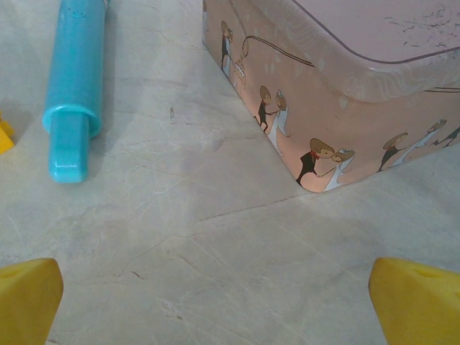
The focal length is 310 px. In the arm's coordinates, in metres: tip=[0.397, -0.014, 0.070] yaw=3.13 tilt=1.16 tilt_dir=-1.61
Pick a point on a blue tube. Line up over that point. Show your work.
Blue tube: pixel (75, 73)
Spot straight below the gripper: (209, 318)
Error right in the picture ≈ -0.081 m
Error up in the picture ≈ 0.125 m
Picture right, in the arm's axes = (cos(yaw), sin(yaw)) = (cos(3.13), sin(3.13)) = (-1.000, 0.012)
Picture up, in the arm's axes = (-sin(yaw), cos(yaw)) = (-0.012, -1.000)
Move = error right * picture right + error up * picture up = -0.081 * (-1.000, 0.012) + 0.125 * (-0.012, -1.000) = (0.080, -0.126) m
New position = tip + move = (0.397, -0.014) + (0.080, -0.126) = (0.477, -0.140) m
Distance to move = sqrt(0.080^2 + (-0.126)^2) = 0.149 m
Lined up already (within 0.02 m)? 0.149 >= 0.02, so no
